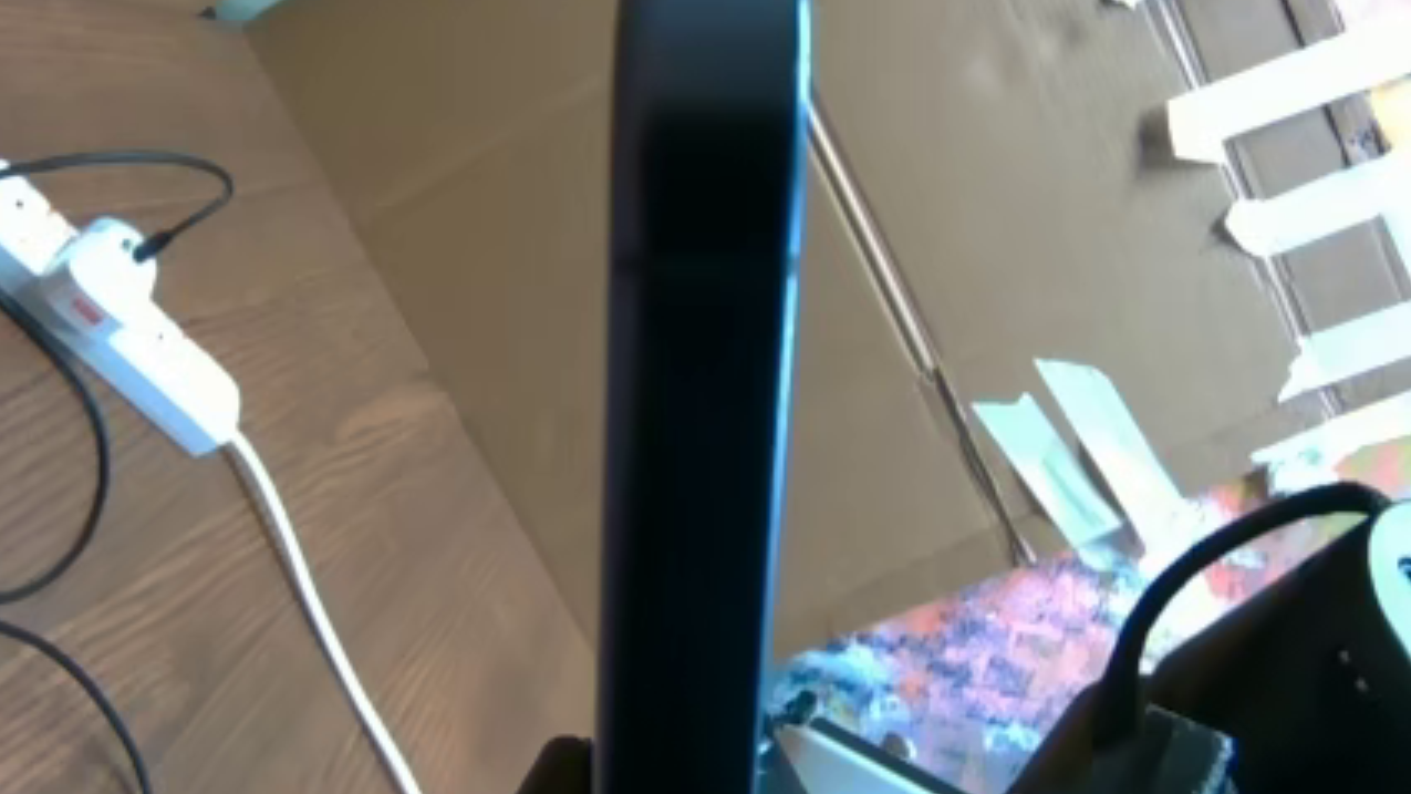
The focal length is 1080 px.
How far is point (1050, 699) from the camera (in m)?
1.107
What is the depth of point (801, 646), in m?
1.117
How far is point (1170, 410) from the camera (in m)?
1.002
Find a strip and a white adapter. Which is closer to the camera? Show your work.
Strip: pixel (1017, 423), depth ≈ 102.5 cm
White adapter: pixel (71, 274), depth ≈ 57.6 cm
Comparison: 57.6 < 102.5
Closer to the camera: white adapter
